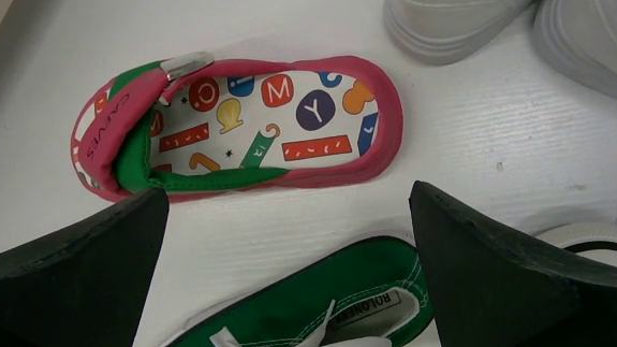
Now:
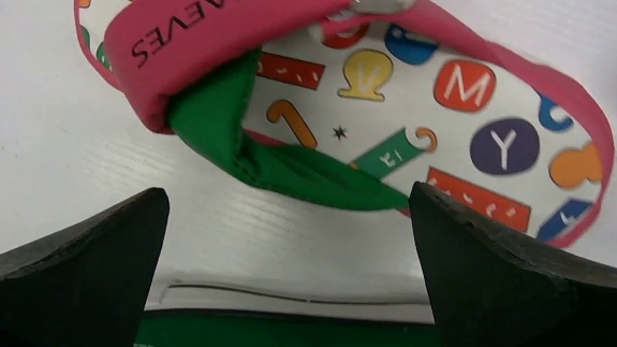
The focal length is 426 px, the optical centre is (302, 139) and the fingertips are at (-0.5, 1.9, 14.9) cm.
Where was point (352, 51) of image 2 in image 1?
[217, 106]
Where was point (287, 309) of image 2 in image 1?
[256, 290]
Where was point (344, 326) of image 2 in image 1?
[294, 277]
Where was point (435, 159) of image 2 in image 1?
[282, 138]
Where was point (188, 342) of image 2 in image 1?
[205, 341]
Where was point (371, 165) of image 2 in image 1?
[251, 161]
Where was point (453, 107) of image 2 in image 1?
[278, 105]
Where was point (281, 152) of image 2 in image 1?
[198, 179]
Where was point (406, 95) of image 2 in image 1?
[252, 113]
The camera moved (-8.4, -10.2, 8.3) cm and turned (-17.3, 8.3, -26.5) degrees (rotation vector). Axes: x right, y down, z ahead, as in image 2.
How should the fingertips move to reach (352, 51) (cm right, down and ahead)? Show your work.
In image 1: (217, 106)
Lens distortion: small
With the camera's turn undone = (217, 106) rotated by (17.3, -8.3, 26.5) degrees = (201, -86)
Parallax in x = 201 - 352 = -151 px
Pixels from centre = 201 - 302 = -101 px
Depth = (focal length * move right - pixels from centre * move ahead) / parallax = (426 * (-8.4) - (-101) * 8.3) / (-151) = (-3578.4 - (-838.3)) / (-151) = -2740.1 / (-151) = 18.1 cm
Right of the camera = (x - centre x) * depth / focal length = (352 - 302) * 18.1 / 426 = 2.1 cm
Down from the camera = (y - centre y) * depth / focal length = (51 - 139) * 18.1 / 426 = -3.7 cm
From the fingertips = (right, down, depth) - fingertips = (2.1, -3.7, 18.1) - (-0.5, 1.9, 14.9) = (2.6, -5.6, 3.2) cm
Would closing now pinch that exact spot? no
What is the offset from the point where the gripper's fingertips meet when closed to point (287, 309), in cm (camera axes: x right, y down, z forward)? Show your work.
In image 1: (256, 290)
Lens distortion: small
With the camera's turn undone = (256, 290) rotated by (17.3, -8.3, 26.5) degrees = (164, 113)
Parallax in y = 113 - 309 = -196 px
Pixels from centre = 113 - 139 = -26 px
Depth = (focal length * move down - pixels from centre * move ahead) / parallax = (426 * (-10.2) - (-26) * 8.3) / (-196) = (-4345.2 - (-215.8)) / (-196) = -4129.4 / (-196) = 21.1 cm
Right of the camera = (x - centre x) * depth / focal length = (287 - 302) * 21.1 / 426 = -0.7 cm
Down from the camera = (y - centre y) * depth / focal length = (309 - 139) * 21.1 / 426 = 8.4 cm
From the fingertips = (right, down, depth) - fingertips = (-0.7, 8.4, 21.1) - (-0.5, 1.9, 14.9) = (-0.2, 6.5, 6.2) cm
Would closing now pinch that exact spot? no
